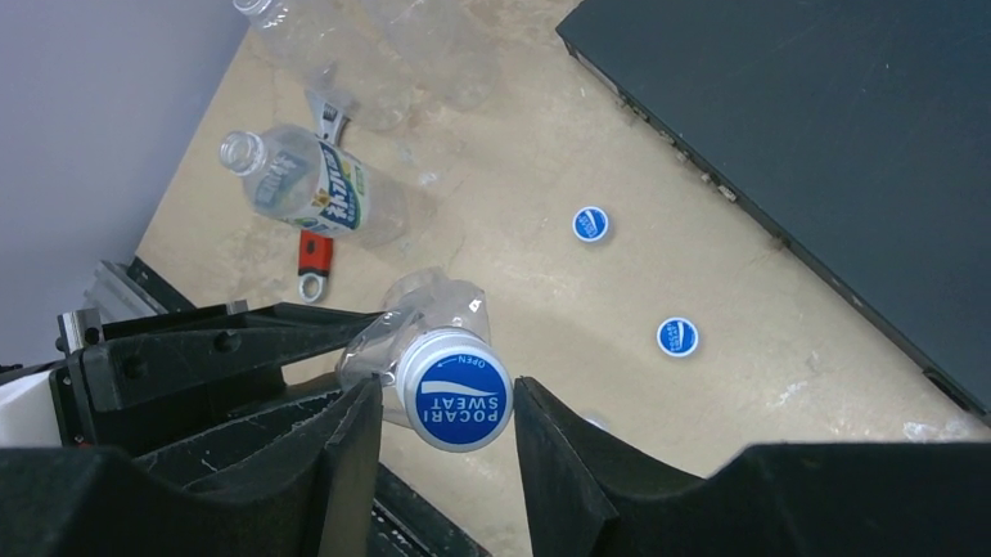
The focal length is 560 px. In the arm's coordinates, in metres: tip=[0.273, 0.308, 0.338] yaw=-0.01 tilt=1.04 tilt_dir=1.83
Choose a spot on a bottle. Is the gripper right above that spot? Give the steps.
Bottle: at (420, 19)
Going straight down, the gripper lands at: (447, 392)
Offset right in the picture ≈ -0.100 m
Offset up in the picture ≈ 0.267 m
Picture right, in the arm's axes = (cos(yaw), sin(yaw)) = (cos(-0.01), sin(-0.01)) = (1.000, -0.010)
Picture up, in the arm's axes = (-sin(yaw), cos(yaw)) = (0.010, 1.000)
Move = offset right × picture right + offset up × picture up = -0.100 × (1.000, -0.010) + 0.267 × (0.010, 1.000) = (-0.097, 0.268) m
New position = tip + move = (0.273, 0.308) + (-0.097, 0.268) = (0.176, 0.576) m
Length of the move = √((-0.097)² + 0.268²) = 0.285 m
Lined up (within 0.02 m)? 0.285 ≥ 0.02, so no
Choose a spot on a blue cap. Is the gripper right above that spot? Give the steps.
Blue cap: at (679, 335)
Going straight down, the gripper lands at: (447, 392)
Offset right in the picture ≈ 0.048 m
Offset up in the picture ≈ 0.041 m
Picture right, in the arm's axes = (cos(yaw), sin(yaw)) = (cos(-0.01), sin(-0.01)) = (1.000, -0.010)
Picture up, in the arm's axes = (-sin(yaw), cos(yaw)) = (0.010, 1.000)
Move = offset right × picture right + offset up × picture up = 0.048 × (1.000, -0.010) + 0.041 × (0.010, 1.000) = (0.048, 0.041) m
New position = tip + move = (0.273, 0.308) + (0.048, 0.041) = (0.321, 0.349) m
Length of the move = √(0.048² + 0.041²) = 0.063 m
Lined up (within 0.02 m)? 0.063 ≥ 0.02, so no
